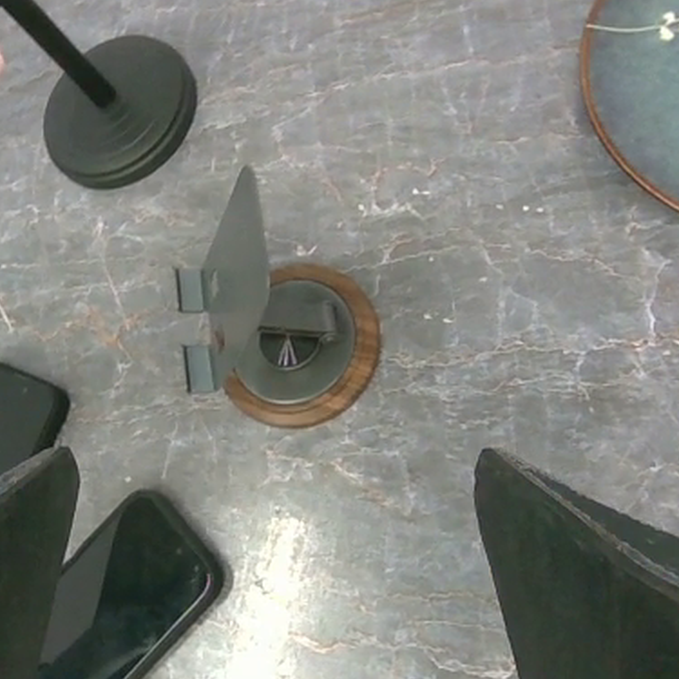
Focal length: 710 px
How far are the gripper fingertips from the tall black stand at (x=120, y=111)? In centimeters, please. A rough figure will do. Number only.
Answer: 38
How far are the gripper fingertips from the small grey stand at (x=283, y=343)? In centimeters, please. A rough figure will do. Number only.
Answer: 24
